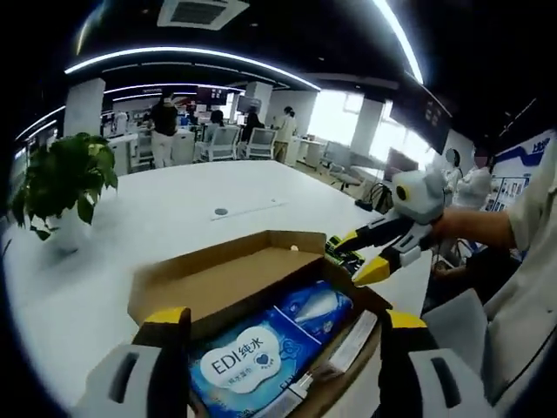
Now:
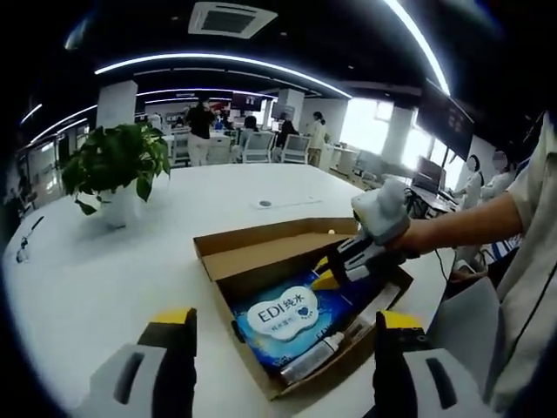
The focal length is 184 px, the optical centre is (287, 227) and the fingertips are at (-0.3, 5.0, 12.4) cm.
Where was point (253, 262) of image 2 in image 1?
[203, 299]
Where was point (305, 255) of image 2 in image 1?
[264, 288]
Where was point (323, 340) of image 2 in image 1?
[288, 388]
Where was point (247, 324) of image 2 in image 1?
[201, 376]
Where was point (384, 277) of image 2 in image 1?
[360, 304]
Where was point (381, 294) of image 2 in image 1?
[356, 327]
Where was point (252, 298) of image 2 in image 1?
[204, 344]
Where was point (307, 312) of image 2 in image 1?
[267, 360]
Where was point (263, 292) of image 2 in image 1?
[215, 337]
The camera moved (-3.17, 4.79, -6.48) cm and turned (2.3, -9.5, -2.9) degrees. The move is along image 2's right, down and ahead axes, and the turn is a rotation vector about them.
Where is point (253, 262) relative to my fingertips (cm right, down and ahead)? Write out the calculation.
Same point in image 1: (203, 299)
Lens distortion: too large to triangulate
Depth ≈ 26.4 cm
Right of the camera ≈ -5.0 cm
Down from the camera ≈ 5.2 cm
From the fingertips = (right, down, depth) - fingertips = (-5.0, 5.2, 26.4) - (-0.3, 5.0, 12.4) = (-4.7, 0.2, 14.0) cm
Between the fingers? no
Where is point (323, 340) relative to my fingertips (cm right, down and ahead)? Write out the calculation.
Same point in image 1: (288, 388)
Lens distortion: too large to triangulate
Depth ≈ 21.7 cm
Right of the camera ≈ 5.0 cm
Down from the camera ≈ 15.7 cm
From the fingertips = (right, down, depth) - fingertips = (5.0, 15.7, 21.7) - (-0.3, 5.0, 12.4) = (5.3, 10.7, 9.3) cm
Between the fingers? no
